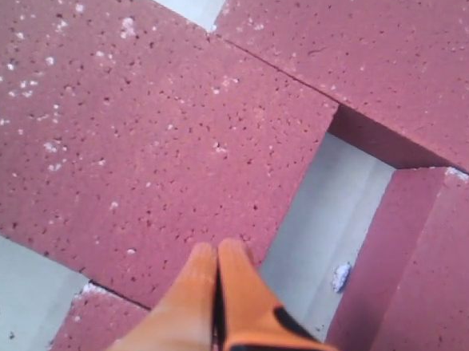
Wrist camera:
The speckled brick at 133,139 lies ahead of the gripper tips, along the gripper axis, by 0.06 meters.
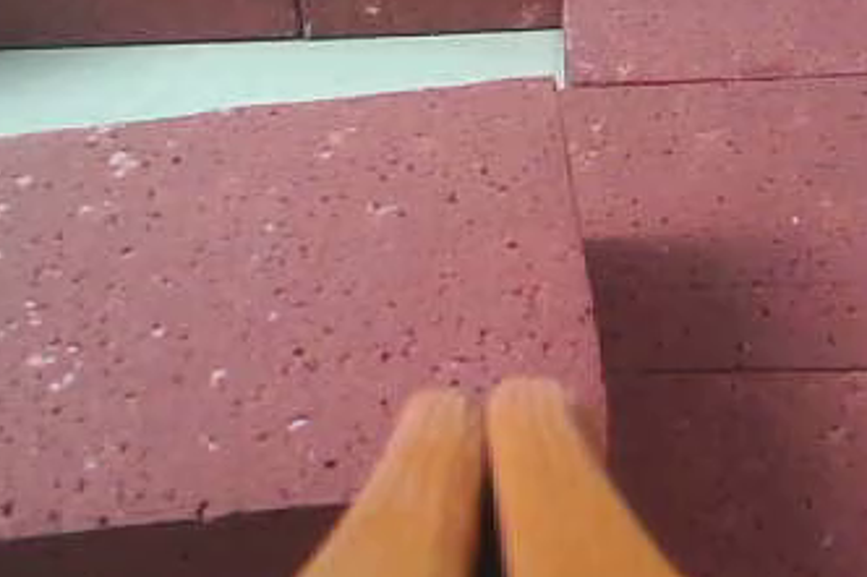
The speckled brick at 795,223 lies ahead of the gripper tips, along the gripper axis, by 0.20 meters.
